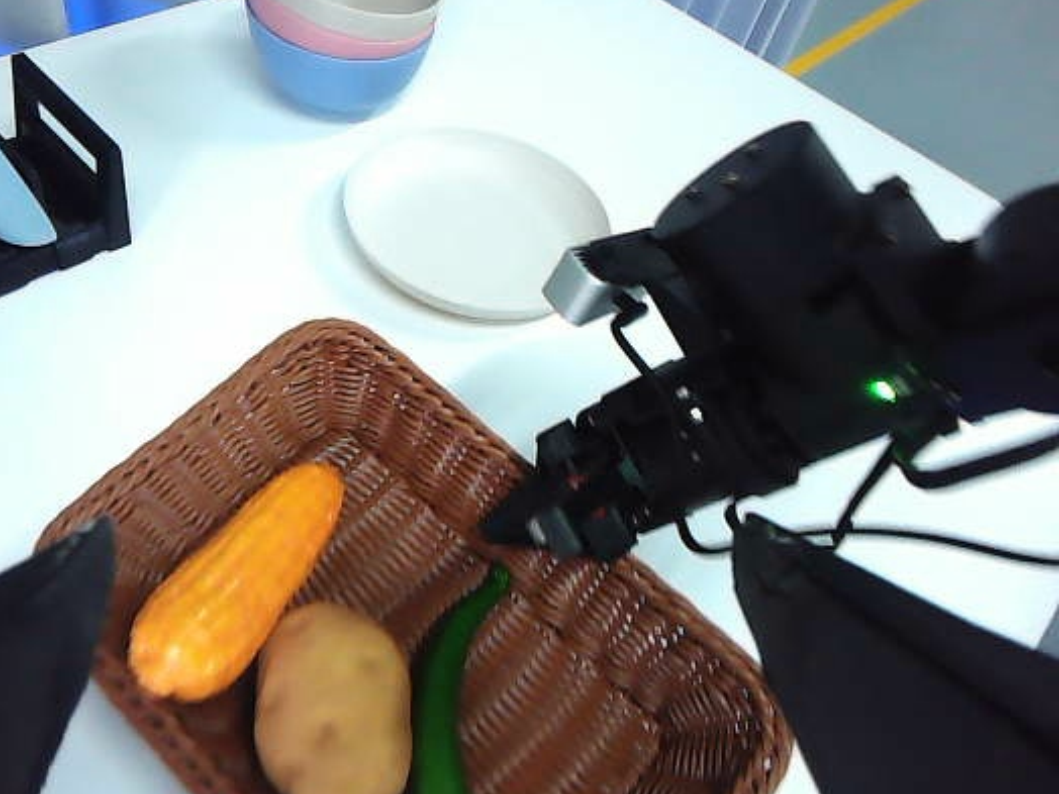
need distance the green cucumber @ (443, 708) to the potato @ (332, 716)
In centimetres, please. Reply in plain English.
They're about 6 cm apart.
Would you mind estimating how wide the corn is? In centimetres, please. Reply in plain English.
Best guess: 5 cm.
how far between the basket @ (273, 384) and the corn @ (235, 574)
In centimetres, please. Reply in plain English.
I'd say 11 cm.
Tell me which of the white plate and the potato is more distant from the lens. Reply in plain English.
The white plate lies farther out.
